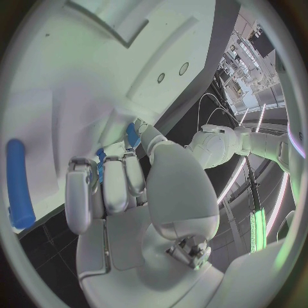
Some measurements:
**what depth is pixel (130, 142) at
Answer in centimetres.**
Roughly 13.6 cm from the viewpoint.

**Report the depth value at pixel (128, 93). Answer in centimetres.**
Pixel (128, 93) sits about 9.1 cm away.

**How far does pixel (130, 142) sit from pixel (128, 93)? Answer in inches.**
roughly 2.4 in

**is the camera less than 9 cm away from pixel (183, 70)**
no

